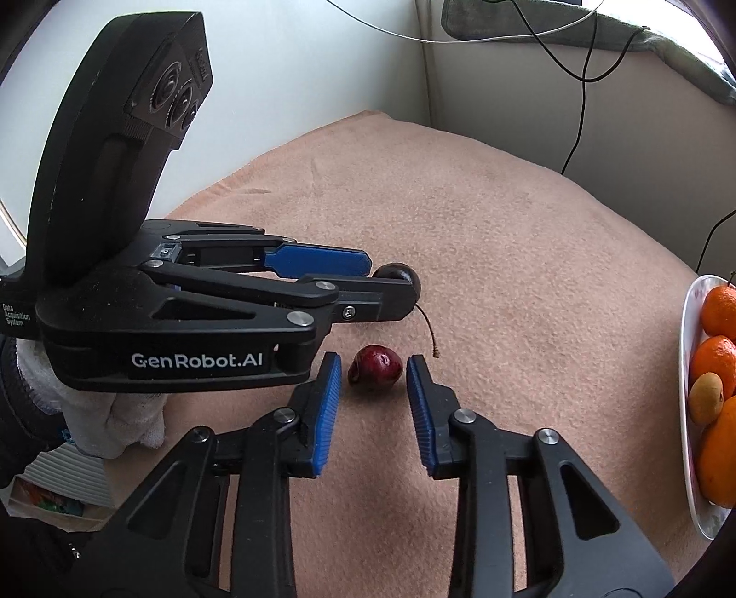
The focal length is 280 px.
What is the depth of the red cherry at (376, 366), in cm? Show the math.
True span ≈ 2.1 cm
Opposite edges: (370, 389), (382, 345)
Span in pixels = √((382 - 370)² + (389 - 345)²) = 46 px
Distance from the camera = focal length · true span / span in pixels = 280 · 2.1 / 46 = 12.8 cm
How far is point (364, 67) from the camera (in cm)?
31.5
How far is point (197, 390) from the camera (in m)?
0.056
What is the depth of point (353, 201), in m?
0.223
